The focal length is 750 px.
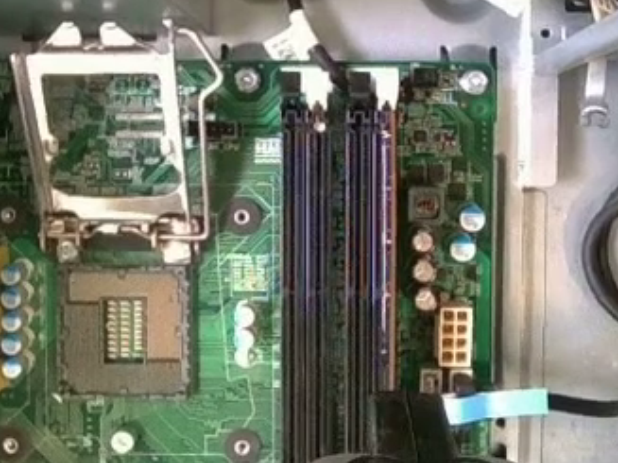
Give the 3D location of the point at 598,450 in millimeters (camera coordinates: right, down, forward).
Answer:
(101, 76, 258)

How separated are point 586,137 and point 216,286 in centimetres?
13.3

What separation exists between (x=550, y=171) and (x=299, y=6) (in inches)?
3.81

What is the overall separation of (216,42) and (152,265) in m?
0.07

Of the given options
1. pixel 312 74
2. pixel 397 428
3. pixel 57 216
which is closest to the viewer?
pixel 397 428

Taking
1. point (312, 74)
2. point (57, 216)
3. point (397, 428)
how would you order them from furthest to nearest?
1. point (57, 216)
2. point (312, 74)
3. point (397, 428)

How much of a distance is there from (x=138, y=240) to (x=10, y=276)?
1.58 inches

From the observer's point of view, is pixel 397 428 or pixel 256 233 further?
pixel 256 233

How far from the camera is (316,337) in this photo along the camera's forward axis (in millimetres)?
237

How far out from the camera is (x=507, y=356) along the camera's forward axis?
25.1cm

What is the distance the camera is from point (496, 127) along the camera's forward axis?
241mm

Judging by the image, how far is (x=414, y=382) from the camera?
0.24m

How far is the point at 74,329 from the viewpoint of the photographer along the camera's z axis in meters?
0.24

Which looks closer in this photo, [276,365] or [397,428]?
[397,428]

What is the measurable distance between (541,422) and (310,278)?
0.318 feet

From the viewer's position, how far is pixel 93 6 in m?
0.19

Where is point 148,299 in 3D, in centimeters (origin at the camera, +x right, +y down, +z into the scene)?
(-5.1, 2.1, 24.2)

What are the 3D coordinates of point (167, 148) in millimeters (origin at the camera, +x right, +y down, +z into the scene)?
(-42, -25, 223)

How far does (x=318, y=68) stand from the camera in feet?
0.74

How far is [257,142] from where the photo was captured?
0.24m

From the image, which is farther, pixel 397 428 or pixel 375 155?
pixel 375 155

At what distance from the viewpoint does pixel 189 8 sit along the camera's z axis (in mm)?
212

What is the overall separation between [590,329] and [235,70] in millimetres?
147
